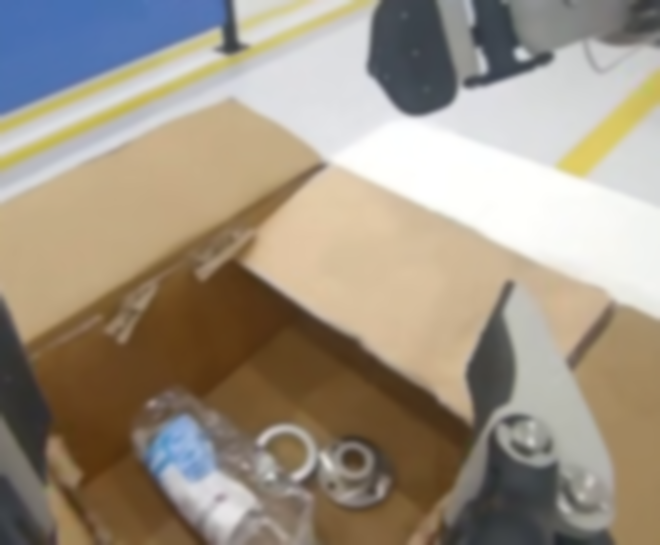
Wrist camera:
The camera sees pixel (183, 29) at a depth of 2.4 m.
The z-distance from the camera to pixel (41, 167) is 1.8 m.
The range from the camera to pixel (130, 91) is 2.2 m.
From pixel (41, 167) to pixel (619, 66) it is 2.4 m.
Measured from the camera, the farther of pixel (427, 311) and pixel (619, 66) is pixel (619, 66).
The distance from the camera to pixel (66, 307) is 0.3 m.
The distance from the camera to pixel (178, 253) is 0.4 m.
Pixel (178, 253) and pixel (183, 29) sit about 2.3 m from each other.
